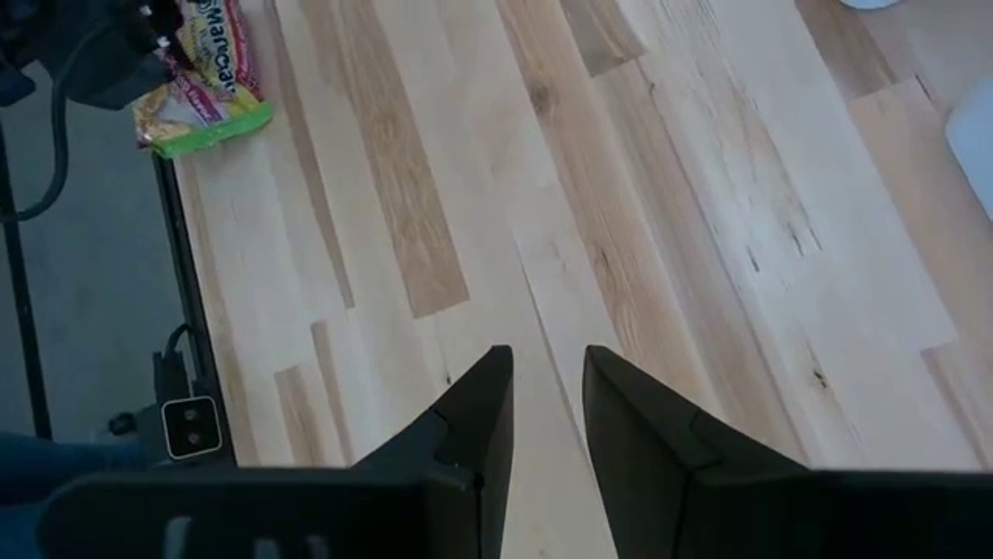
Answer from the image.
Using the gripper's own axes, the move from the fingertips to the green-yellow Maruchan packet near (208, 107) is 0.250 m to the left, 0.046 m up and 0.333 m forward.
